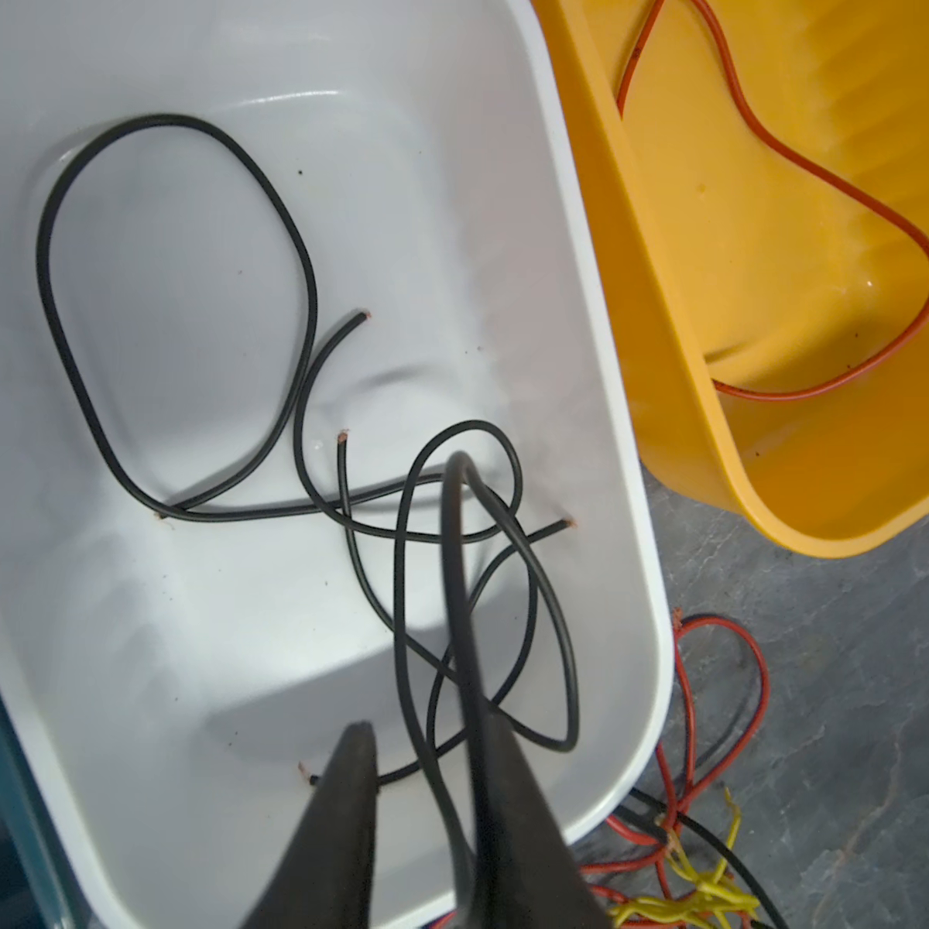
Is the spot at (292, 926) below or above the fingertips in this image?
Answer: Below.
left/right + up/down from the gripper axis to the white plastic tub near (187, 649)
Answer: Left: 7.8 cm, down: 5.0 cm.
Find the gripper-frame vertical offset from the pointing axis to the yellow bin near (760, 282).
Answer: Up: 4.9 cm.
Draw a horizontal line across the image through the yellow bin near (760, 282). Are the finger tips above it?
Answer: No.
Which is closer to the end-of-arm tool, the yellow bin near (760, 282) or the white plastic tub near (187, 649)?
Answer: The white plastic tub.
